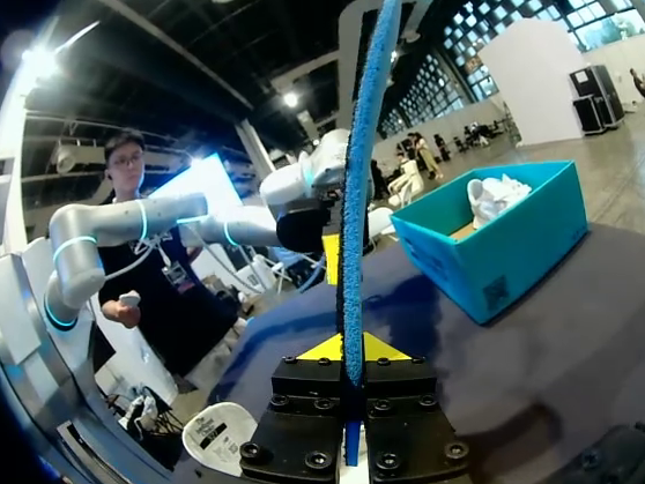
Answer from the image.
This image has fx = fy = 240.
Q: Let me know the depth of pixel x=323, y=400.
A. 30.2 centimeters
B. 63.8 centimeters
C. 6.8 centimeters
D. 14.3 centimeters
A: C. 6.8 centimeters
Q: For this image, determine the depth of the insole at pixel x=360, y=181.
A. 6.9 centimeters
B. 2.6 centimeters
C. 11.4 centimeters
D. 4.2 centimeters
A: A. 6.9 centimeters
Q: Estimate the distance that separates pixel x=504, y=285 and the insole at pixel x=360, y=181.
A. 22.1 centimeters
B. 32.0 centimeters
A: B. 32.0 centimeters
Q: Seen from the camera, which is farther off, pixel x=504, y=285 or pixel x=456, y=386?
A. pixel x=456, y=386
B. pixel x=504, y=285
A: B. pixel x=504, y=285
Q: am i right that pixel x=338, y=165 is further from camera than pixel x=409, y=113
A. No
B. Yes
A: A. No
